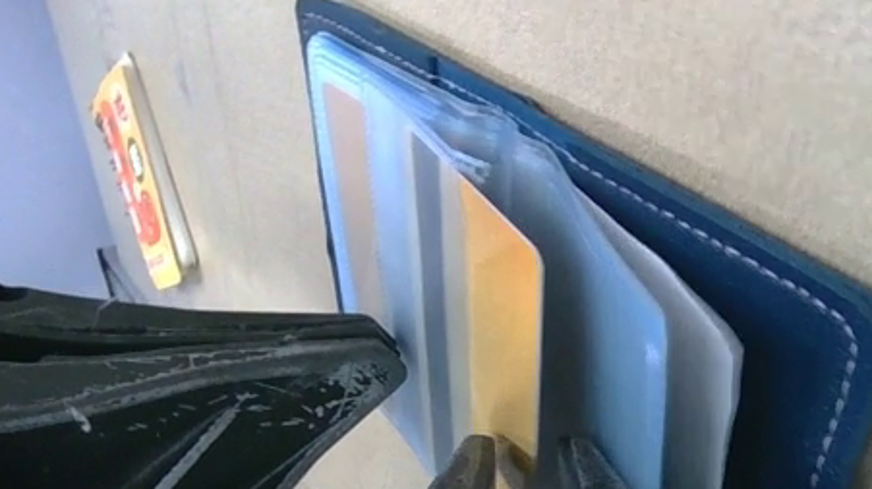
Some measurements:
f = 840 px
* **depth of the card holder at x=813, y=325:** 10.0 cm.
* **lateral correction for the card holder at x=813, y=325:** Right.
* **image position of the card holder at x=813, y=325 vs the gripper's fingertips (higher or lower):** Higher.
